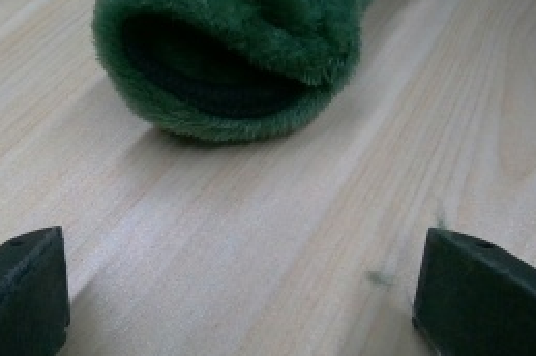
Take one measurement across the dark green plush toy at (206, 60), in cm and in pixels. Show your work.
Actual span ≈ 6.5 cm
Edges: (102, 60), (356, 60)
Span in pixels = 356 - 102 = 254 px
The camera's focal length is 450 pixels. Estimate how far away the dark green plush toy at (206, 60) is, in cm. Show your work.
Depth = focal length × actual span / span in pixels = 450 × 6.5 / 254 = 11.5 cm
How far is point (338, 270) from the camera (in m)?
0.109
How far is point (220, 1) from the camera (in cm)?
9.8
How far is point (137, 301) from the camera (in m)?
0.106
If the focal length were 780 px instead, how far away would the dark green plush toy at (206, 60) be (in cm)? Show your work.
Depth = focal length × actual span / span in pixels = 780 × 6.5 / 254 = 20.0 cm
